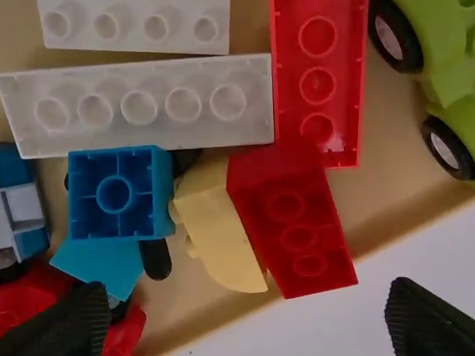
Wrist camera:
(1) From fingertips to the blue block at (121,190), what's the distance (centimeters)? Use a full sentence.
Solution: Measured at the fingertips, my distance to the blue block at (121,190) is 6.1 cm.
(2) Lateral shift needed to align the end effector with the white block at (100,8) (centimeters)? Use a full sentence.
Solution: Laterally, the white block at (100,8) lies away from the gripper tips by 5.0 cm left.
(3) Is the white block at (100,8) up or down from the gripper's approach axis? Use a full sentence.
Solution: For pointing at the white block at (100,8), the required vertical shift in gripper coordinates is up.
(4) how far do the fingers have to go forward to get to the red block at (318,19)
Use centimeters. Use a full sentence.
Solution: Looking down the gripper's axis, the fingertips are behind the red block at (318,19) by 5.3 cm.
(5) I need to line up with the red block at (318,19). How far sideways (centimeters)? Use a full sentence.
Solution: The TCP must translate sideways to align with the red block at (318,19), by 2.3 cm right.
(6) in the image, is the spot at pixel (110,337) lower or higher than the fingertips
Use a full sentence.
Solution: In the image, the spot at pixel (110,337) appears lower than the fingertips.
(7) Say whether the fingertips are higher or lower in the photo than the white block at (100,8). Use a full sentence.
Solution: The fingertips are lower in the photo.
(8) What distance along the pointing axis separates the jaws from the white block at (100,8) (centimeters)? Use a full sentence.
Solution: The gripper's remaining advance to be level with the white block at (100,8) is 5.6 cm.
